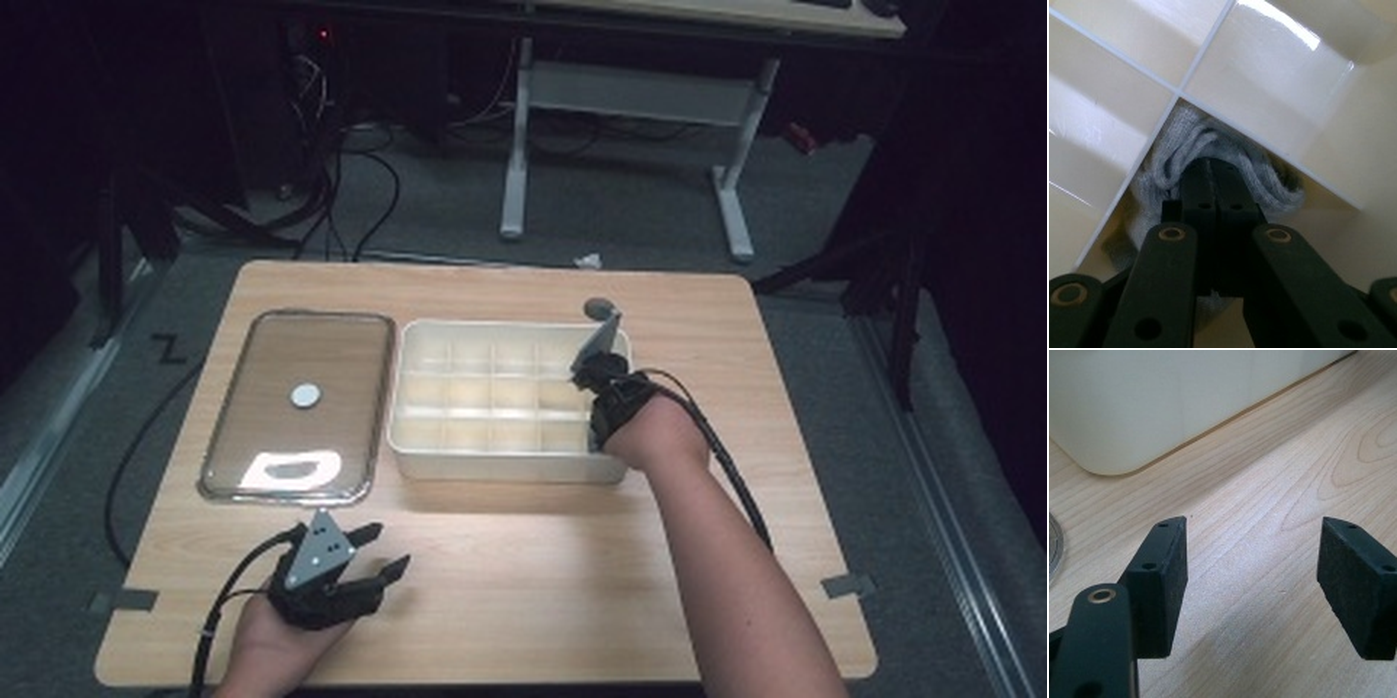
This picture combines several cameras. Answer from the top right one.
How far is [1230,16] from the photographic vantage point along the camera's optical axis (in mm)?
116

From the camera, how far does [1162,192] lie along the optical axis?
9.8cm

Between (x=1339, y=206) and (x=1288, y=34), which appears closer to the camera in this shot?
(x=1339, y=206)

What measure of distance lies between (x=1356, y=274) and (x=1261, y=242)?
0.029 metres

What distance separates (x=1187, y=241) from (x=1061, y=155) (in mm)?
82

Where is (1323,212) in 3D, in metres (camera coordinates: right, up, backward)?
(0.031, -0.012, -0.103)

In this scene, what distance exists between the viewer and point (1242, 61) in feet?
0.396

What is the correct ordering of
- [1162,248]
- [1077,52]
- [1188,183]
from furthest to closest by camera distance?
[1077,52] → [1188,183] → [1162,248]

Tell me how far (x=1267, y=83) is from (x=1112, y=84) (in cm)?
5.9

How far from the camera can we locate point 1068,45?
11.0 centimetres

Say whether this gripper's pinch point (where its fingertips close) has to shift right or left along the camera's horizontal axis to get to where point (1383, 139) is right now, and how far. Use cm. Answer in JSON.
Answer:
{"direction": "right", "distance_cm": 5.2}

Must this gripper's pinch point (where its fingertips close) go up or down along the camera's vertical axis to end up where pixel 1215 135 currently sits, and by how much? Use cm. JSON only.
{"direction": "up", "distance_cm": 1.8}

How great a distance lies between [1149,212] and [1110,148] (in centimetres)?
3.7

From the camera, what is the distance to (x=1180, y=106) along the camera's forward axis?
95 mm

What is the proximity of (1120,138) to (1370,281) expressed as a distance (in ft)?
0.311

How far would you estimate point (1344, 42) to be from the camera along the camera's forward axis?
0.124m

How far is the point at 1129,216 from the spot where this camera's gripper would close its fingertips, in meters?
0.033

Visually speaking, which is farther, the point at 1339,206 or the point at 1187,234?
the point at 1339,206

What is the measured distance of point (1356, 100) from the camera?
0.397ft

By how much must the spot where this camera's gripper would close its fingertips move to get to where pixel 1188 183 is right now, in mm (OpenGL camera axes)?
(-3, 4, 24)

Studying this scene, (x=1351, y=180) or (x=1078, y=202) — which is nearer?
(x=1351, y=180)

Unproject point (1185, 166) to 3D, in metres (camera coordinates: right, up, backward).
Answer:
(-0.012, 0.002, -0.097)

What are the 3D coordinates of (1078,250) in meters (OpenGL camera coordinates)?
(-0.051, -0.027, -0.106)

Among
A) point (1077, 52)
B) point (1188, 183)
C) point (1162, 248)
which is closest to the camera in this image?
point (1162, 248)

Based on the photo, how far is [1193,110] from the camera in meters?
0.095

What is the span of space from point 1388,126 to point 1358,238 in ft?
0.117

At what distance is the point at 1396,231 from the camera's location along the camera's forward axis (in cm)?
7.6
